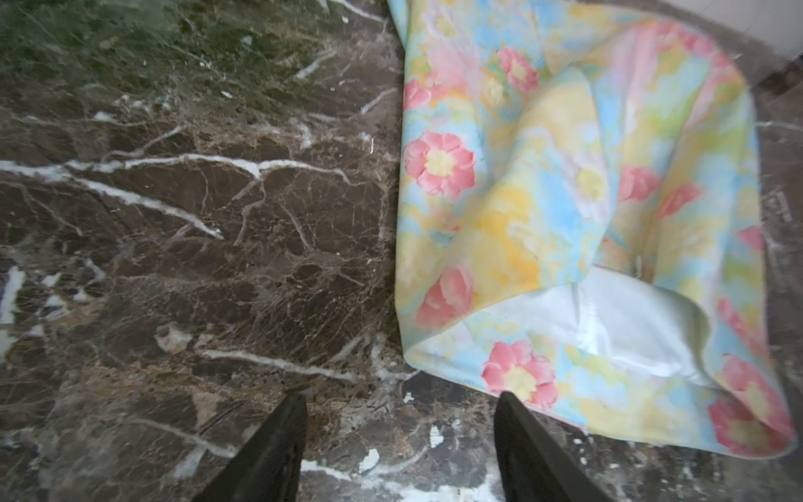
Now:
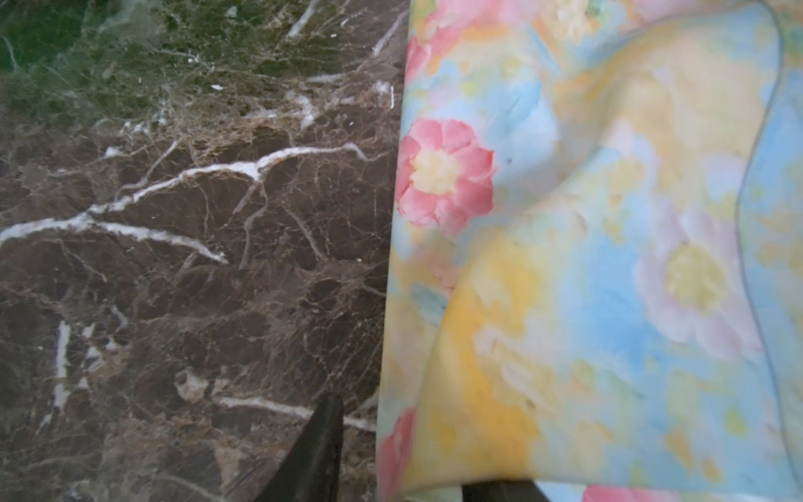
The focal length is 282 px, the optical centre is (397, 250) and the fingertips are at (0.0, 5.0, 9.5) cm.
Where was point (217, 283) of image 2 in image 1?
[210, 254]
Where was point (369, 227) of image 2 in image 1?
[347, 232]
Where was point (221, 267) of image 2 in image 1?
[215, 241]
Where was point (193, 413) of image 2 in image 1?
[173, 363]
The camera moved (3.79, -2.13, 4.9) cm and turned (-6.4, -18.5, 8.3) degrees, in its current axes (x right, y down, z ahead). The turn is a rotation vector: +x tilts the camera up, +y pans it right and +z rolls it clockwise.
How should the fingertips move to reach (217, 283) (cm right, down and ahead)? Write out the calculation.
In image 1: (210, 254)
Lens distortion: small
Without the rotation = (210, 254) rotated by (6.4, 18.5, -8.3) degrees = (321, 241)
Parallax in x = 321 - 217 = 104 px
Pixels from centre = 321 - 397 = -76 px
Depth = (focal length * move right - pixels from centre * move ahead) / parallax = (282 * 3.79 - (-76) * 4.9) / 104 = (1068.78 - (-372.4)) / 104 = 1441.18 / 104 = 13.9 cm
Right of the camera = (x - centre x) * depth / focal length = (217 - 397) * 13.9 / 282 = -8.9 cm
Down from the camera = (y - centre y) * depth / focal length = (283 - 250) * 13.9 / 282 = 1.6 cm
Offset = (right, down, depth) - fingertips = (-8.9, 1.6, 13.9) - (0.0, 5.0, 9.5) = (-8.9, -3.4, 4.4) cm
Between the fingers? no
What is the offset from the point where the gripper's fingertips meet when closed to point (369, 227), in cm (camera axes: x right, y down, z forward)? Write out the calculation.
In image 1: (347, 232)
Lens distortion: small
Without the rotation = (347, 232) rotated by (6.4, 18.5, -8.3) degrees = (434, 201)
Parallax in x = 434 - 369 = 65 px
Pixels from centre = 434 - 397 = 37 px
Depth = (focal length * move right - pixels from centre * move ahead) / parallax = (282 * 3.79 - 37 * 4.9) / 65 = (1068.78 - 181.3) / 65 = 887.48 / 65 = 13.7 cm
Right of the camera = (x - centre x) * depth / focal length = (369 - 397) * 13.7 / 282 = -1.4 cm
Down from the camera = (y - centre y) * depth / focal length = (227 - 250) * 13.7 / 282 = -1.1 cm
Offset = (right, down, depth) - fingertips = (-1.4, -1.1, 13.7) - (0.0, 5.0, 9.5) = (-1.4, -6.1, 4.2) cm
Between the fingers? no
